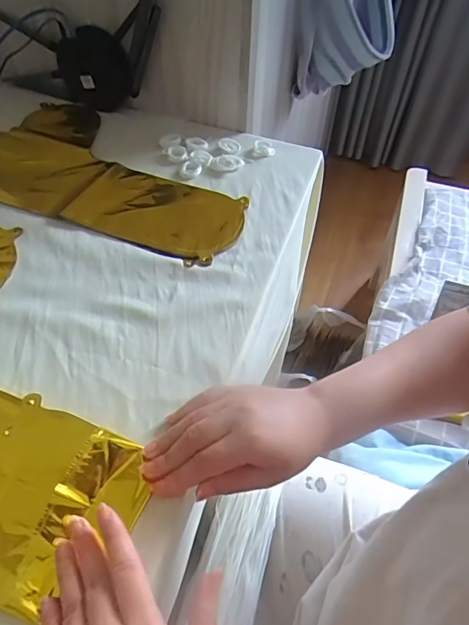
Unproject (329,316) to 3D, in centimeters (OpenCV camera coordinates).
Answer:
(21.9, 0.9, 104.8)

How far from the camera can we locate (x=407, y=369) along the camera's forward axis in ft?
1.376

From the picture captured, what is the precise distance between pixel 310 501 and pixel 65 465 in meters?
0.310

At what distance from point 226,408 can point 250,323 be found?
0.373 feet

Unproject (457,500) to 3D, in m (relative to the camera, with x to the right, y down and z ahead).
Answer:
(0.148, 0.125, 0.307)

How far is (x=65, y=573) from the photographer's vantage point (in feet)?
1.023

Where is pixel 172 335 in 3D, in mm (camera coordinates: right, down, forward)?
(-61, 22, 447)

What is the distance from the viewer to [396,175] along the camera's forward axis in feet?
6.344

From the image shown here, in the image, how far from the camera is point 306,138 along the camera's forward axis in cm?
108.0

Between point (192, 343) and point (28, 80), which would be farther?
point (28, 80)

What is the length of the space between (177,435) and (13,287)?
0.827 feet

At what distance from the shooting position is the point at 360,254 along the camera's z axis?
5.919 ft

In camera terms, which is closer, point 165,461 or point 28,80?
point 165,461

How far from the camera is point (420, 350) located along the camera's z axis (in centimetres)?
42.9

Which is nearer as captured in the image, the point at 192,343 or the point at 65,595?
the point at 65,595

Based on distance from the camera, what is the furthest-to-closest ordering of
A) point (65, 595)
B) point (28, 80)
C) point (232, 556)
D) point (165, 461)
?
1. point (28, 80)
2. point (232, 556)
3. point (165, 461)
4. point (65, 595)

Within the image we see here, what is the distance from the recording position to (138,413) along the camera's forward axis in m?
0.394

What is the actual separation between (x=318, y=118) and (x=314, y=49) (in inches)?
8.29

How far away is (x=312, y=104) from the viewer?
40.02 inches

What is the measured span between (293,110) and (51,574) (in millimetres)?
925

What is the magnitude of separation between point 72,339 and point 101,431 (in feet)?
0.356

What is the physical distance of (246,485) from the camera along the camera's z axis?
0.355m

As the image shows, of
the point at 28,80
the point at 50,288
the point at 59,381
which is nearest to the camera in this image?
the point at 59,381
